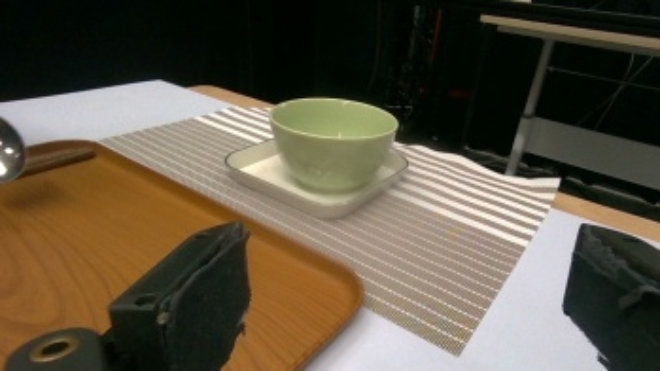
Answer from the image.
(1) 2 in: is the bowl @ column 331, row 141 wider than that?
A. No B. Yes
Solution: B
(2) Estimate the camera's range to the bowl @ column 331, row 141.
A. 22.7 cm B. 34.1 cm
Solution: B
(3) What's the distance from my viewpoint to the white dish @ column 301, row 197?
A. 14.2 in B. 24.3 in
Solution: A
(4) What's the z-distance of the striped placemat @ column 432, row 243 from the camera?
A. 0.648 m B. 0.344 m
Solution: B
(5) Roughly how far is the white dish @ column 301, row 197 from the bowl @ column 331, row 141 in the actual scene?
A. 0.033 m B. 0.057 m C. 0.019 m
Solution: B
